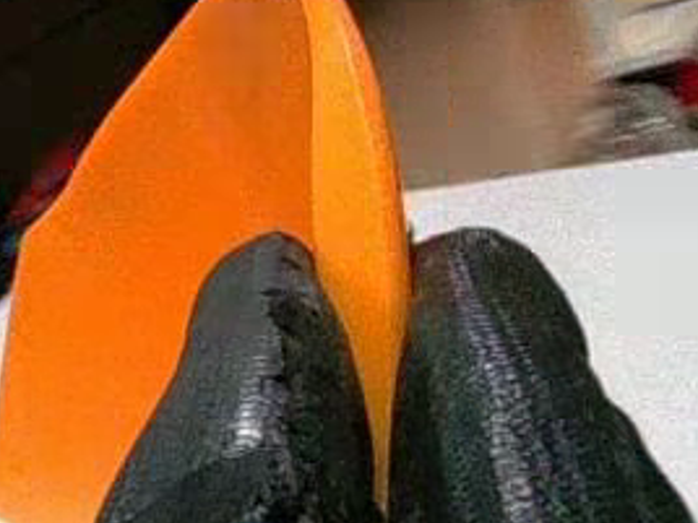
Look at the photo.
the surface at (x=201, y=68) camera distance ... 0.150 metres.
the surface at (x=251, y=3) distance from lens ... 0.136 metres.
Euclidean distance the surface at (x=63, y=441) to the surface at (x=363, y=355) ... 0.138 metres.
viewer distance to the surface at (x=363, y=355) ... 0.080 metres.
